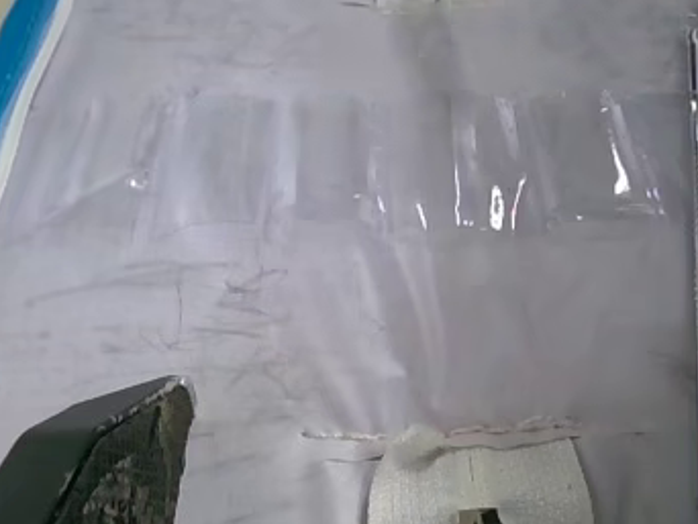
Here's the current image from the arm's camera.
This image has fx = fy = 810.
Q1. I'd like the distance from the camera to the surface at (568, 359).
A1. around 10.8 cm

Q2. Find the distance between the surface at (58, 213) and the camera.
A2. around 14.1 cm

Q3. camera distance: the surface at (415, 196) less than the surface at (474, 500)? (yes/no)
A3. no

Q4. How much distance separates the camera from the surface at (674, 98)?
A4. around 14.3 cm

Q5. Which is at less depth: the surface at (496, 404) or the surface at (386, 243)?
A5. the surface at (496, 404)

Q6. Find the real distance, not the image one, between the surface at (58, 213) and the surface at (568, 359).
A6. around 8.9 cm

